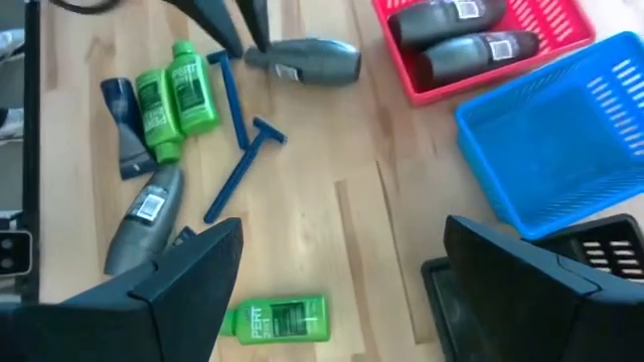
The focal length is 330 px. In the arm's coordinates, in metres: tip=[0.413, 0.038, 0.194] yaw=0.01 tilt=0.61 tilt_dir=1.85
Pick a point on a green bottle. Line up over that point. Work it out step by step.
Green bottle: pixel (277, 321)
Spot straight below the gripper: (371, 248)
Error right in the image ≈ -0.080 m
Error up in the image ≈ -0.060 m
Image right, in the arm's axes = (cos(yaw), sin(yaw)) = (cos(0.01), sin(0.01)) = (1.000, 0.010)
Image up, in the arm's axes = (-sin(yaw), cos(yaw)) = (-0.010, 1.000)
Move = error right * image right + error up * image up = -0.080 * (1.000, 0.010) + (-0.060) * (-0.010, 1.000) = (-0.079, -0.061) m
Target = tip + move = (0.413, 0.038) + (-0.079, -0.061) = (0.334, -0.023) m
Length of the move = sqrt((-0.079)^2 + (-0.061)^2) = 0.100 m
Lined up before the move (within 0.02 m)? 0.100 >= 0.02, so no
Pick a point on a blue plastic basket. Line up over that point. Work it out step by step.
Blue plastic basket: pixel (564, 142)
Spot straight below the gripper: (371, 248)
Error right in the image ≈ 0.177 m
Error up in the image ≈ 0.093 m
Image right, in the arm's axes = (cos(yaw), sin(yaw)) = (cos(0.01), sin(0.01)) = (1.000, 0.010)
Image up, in the arm's axes = (-sin(yaw), cos(yaw)) = (-0.010, 1.000)
Move = error right * image right + error up * image up = 0.177 * (1.000, 0.010) + 0.093 * (-0.010, 1.000) = (0.176, 0.095) m
Target = tip + move = (0.413, 0.038) + (0.176, 0.095) = (0.589, 0.133) m
Length of the move = sqrt(0.176^2 + 0.095^2) = 0.200 m
Lined up before the move (within 0.02 m)? 0.200 >= 0.02, so no
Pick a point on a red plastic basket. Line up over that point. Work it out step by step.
Red plastic basket: pixel (564, 21)
Spot straight below the gripper: (371, 248)
Error right in the image ≈ 0.177 m
Error up in the image ≈ 0.195 m
Image right, in the arm's axes = (cos(yaw), sin(yaw)) = (cos(0.01), sin(0.01)) = (1.000, 0.010)
Image up, in the arm's axes = (-sin(yaw), cos(yaw)) = (-0.010, 1.000)
Move = error right * image right + error up * image up = 0.177 * (1.000, 0.010) + 0.195 * (-0.010, 1.000) = (0.175, 0.197) m
Target = tip + move = (0.413, 0.038) + (0.175, 0.197) = (0.588, 0.235) m
Length of the move = sqrt(0.175^2 + 0.197^2) = 0.264 m
Lined up before the move (within 0.02 m)? 0.264 >= 0.02, so no
